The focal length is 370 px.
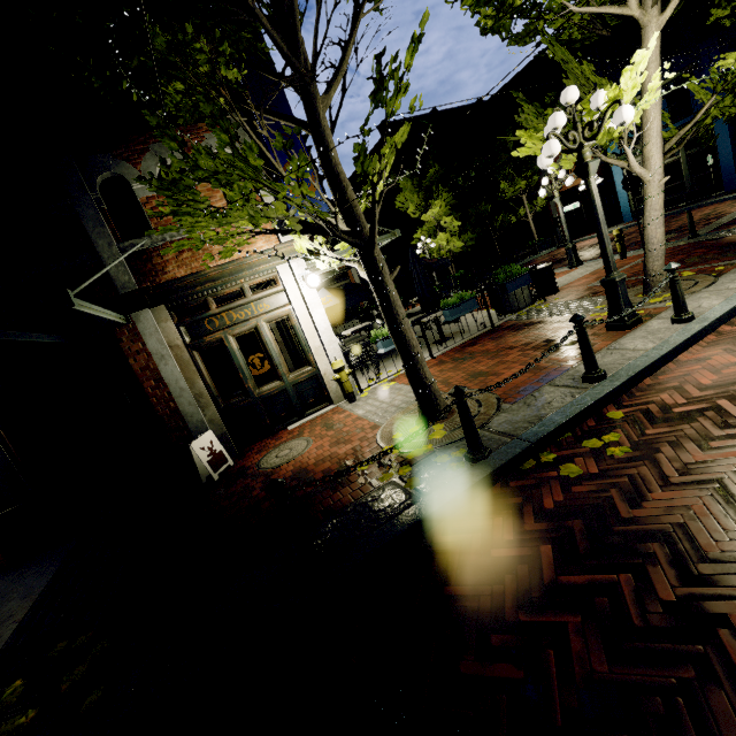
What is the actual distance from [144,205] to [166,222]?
1.39 ft

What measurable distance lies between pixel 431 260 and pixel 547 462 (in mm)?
9316

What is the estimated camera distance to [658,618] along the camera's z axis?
6.67 ft

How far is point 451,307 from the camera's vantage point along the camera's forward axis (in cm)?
862

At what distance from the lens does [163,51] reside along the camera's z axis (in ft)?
14.8

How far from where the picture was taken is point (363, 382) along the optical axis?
9094 millimetres

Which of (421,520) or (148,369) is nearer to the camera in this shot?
(421,520)

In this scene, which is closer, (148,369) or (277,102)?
(148,369)

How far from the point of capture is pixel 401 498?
3.78 m

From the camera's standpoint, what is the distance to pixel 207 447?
6535 millimetres

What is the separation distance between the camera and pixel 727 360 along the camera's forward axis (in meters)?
4.22

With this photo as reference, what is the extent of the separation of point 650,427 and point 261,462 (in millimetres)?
5469

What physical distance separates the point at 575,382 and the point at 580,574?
2.93 metres

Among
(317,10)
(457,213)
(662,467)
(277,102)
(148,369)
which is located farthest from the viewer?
(457,213)

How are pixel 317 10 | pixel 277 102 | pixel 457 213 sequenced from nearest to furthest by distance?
pixel 317 10 → pixel 277 102 → pixel 457 213

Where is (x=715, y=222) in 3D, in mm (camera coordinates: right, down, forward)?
(11839, -4951, 12523)

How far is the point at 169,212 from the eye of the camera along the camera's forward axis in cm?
397

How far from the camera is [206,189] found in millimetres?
6922

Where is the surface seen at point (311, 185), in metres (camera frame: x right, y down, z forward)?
(-1.19, -3.80, 7.67)

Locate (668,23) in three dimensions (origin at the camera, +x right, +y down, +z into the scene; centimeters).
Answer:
(1500, -1718, 1836)

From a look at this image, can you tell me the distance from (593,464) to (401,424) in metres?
2.70

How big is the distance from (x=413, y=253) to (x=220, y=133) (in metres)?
6.88

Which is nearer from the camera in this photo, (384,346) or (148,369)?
(148,369)
